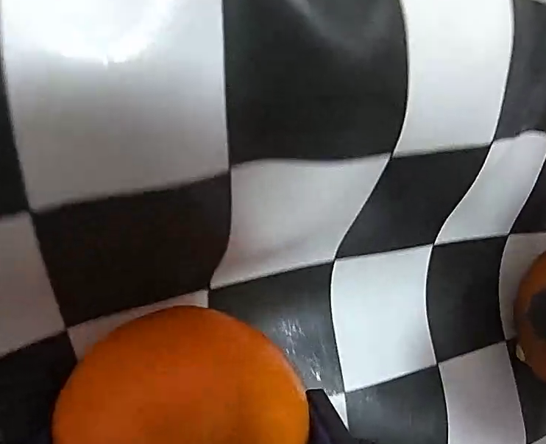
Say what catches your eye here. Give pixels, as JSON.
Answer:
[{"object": "checkered tablecloth", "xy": [104, 57]}]

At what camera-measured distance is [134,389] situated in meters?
0.081

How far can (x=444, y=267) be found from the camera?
13.9 cm

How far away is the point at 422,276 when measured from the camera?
136mm

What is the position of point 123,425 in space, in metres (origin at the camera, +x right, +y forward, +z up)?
(-0.028, 0.077, -0.039)

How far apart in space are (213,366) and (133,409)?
1.8 cm

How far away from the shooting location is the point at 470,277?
14.0 centimetres

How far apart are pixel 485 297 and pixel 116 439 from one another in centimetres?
12.4

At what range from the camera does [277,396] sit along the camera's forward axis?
0.090 meters

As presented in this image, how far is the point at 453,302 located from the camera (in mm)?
138

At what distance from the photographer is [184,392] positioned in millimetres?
82

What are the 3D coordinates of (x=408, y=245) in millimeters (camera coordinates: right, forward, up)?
(42, 133, -6)

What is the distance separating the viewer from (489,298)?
5.62 inches
